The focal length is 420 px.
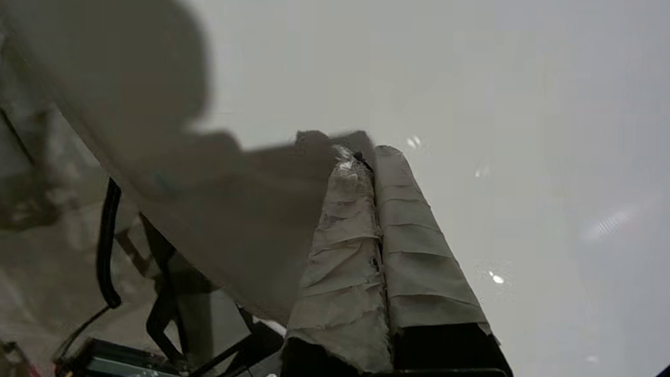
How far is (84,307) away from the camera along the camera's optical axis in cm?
83.8

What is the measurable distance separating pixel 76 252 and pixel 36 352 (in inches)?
9.59

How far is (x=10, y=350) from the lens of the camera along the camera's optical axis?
0.796 m

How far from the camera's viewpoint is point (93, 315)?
856 mm

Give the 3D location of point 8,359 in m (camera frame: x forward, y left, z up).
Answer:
(0.788, 0.620, -0.324)

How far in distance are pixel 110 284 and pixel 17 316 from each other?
0.166 metres

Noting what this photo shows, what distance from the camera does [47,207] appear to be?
720mm

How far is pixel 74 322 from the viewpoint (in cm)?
84.2

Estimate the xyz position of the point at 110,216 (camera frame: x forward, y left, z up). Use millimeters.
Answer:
(775, 416, -52)

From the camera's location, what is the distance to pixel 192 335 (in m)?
0.690

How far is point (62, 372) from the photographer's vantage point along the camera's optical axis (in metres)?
0.872

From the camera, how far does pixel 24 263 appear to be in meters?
0.743

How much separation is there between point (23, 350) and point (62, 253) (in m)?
0.235

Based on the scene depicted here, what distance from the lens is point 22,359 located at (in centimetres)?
81.7

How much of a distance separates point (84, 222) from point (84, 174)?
0.315 feet

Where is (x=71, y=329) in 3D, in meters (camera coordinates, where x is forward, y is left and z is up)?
(0.846, 0.536, -0.287)
